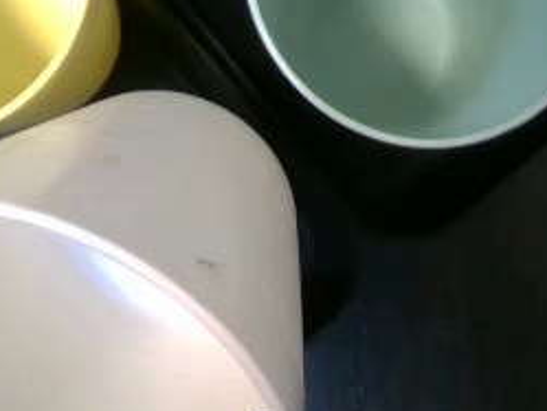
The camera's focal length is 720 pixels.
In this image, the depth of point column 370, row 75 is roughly 223 millimetres.
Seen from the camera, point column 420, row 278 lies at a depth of 231 millimetres.
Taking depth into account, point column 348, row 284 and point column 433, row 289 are 28 millimetres apart.
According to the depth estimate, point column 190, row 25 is 225 millimetres from the camera.
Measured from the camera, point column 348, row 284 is 232 millimetres away.
